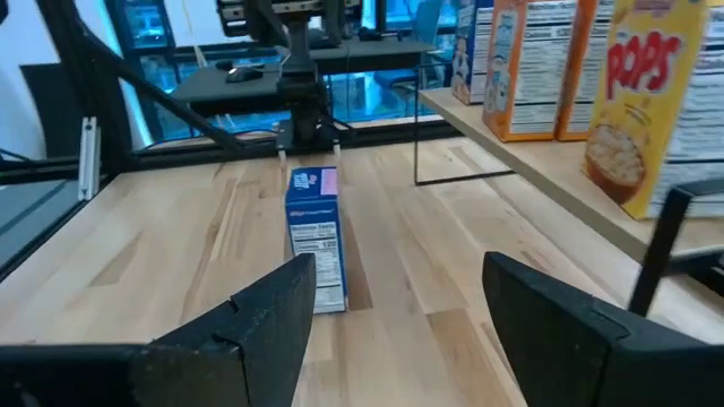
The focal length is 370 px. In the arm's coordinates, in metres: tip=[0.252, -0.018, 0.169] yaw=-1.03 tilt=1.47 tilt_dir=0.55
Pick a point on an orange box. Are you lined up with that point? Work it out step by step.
Orange box: pixel (528, 46)
Spot straight below the gripper: below the image
Offset right in the image ~ 0.108 m
Offset up in the image ~ 0.202 m
Image right, in the arm's axes = (cos(yaw), sin(yaw)) = (cos(-1.03), sin(-1.03)) = (0.515, -0.857)
Image up, in the arm's axes = (-sin(yaw), cos(yaw)) = (0.857, 0.515)
Move = offset right * image right + offset up * image up = 0.108 * (0.515, -0.857) + 0.202 * (0.857, 0.515) = (0.229, 0.011) m
Goal = tip + move = (0.252, -0.018) + (0.229, 0.011) = (0.481, -0.007) m
Length of the move = sqrt(0.229**2 + 0.011**2) = 0.229 m
Lined up (within 0.02 m)? 0.229 >= 0.02, so no
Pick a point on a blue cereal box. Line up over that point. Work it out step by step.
Blue cereal box: pixel (466, 89)
Spot straight below the gripper: below the image
Offset right in the image ~ 0.100 m
Offset up in the image ~ 0.351 m
Image right, in the arm's axes = (cos(yaw), sin(yaw)) = (cos(-1.03), sin(-1.03)) = (0.515, -0.857)
Image up, in the arm's axes = (-sin(yaw), cos(yaw)) = (0.857, 0.515)
Move = offset right * image right + offset up * image up = 0.100 * (0.515, -0.857) + 0.351 * (0.857, 0.515) = (0.352, 0.095) m
Goal = tip + move = (0.252, -0.018) + (0.352, 0.095) = (0.604, 0.077) m
Length of the move = sqrt(0.352**2 + 0.095**2) = 0.365 m
Already lined up (within 0.02 m)? 0.365 >= 0.02, so no
